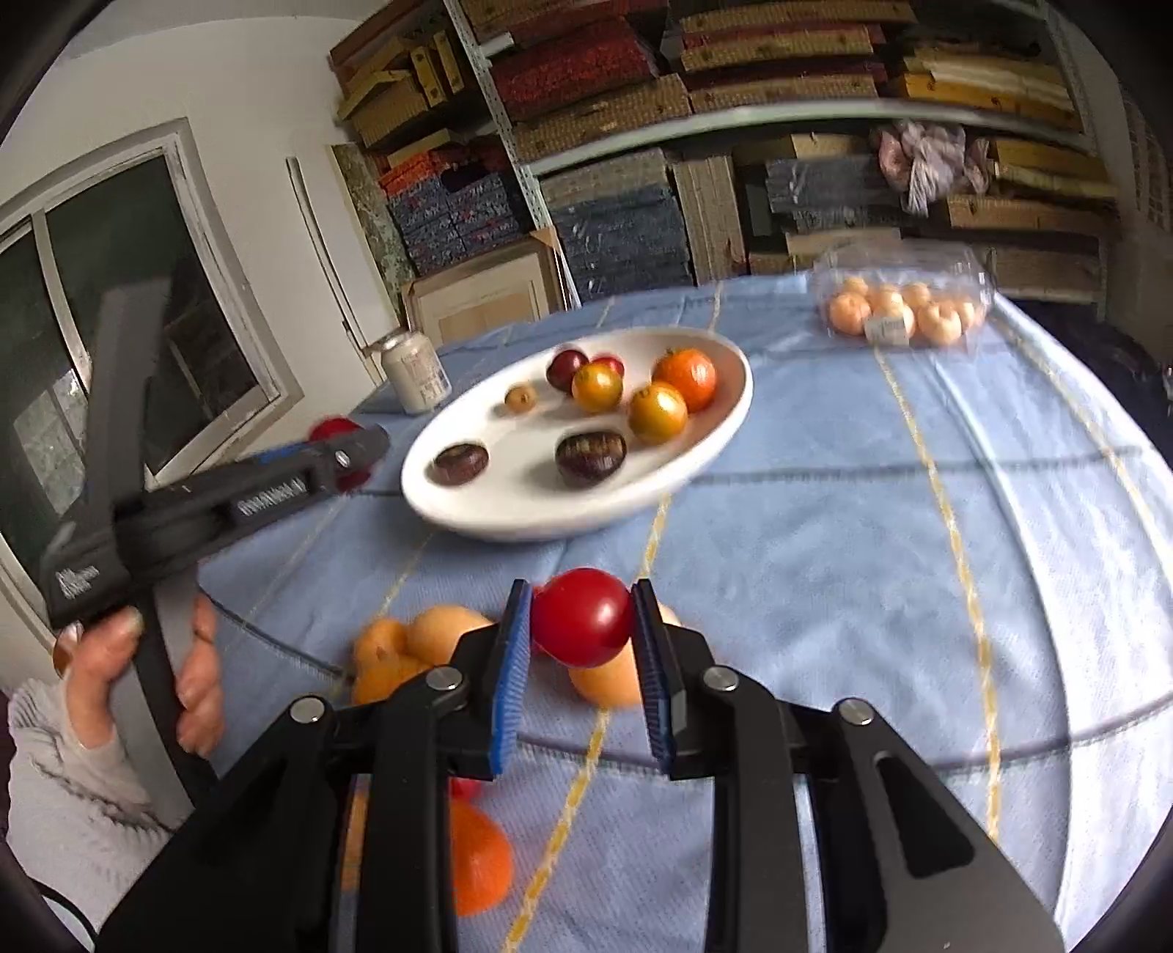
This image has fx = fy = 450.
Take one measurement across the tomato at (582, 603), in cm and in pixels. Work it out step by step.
Actual size ≈ 2.7 cm
Edge pixels: (582, 567), (582, 667)
Size in pixels = 667 - 567 = 100 px
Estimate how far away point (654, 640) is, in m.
0.088
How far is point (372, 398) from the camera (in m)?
0.628
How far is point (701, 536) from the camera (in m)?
0.225
